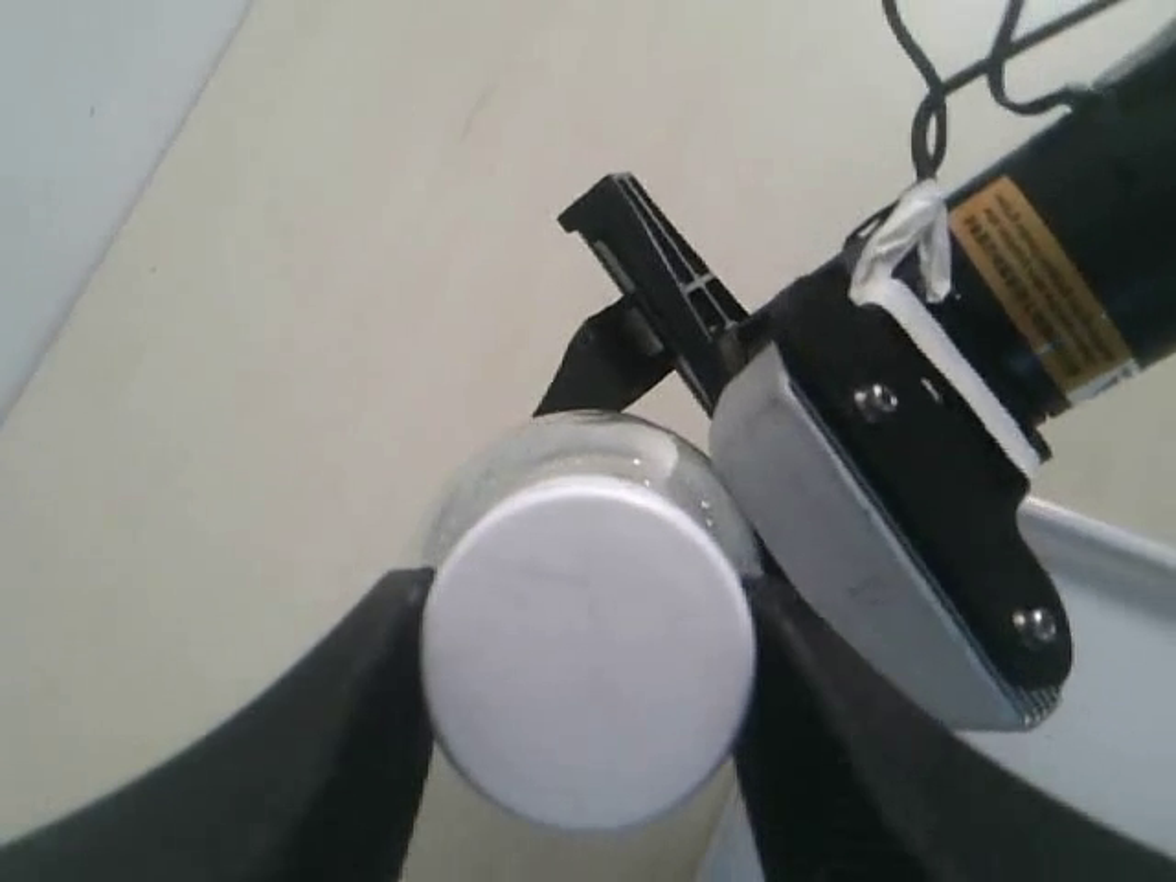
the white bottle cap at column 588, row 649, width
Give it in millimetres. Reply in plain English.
Width-wise, the white bottle cap at column 588, row 649 comes in at 35 millimetres.

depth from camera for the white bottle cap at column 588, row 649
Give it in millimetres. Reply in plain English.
The depth of the white bottle cap at column 588, row 649 is 96 millimetres.

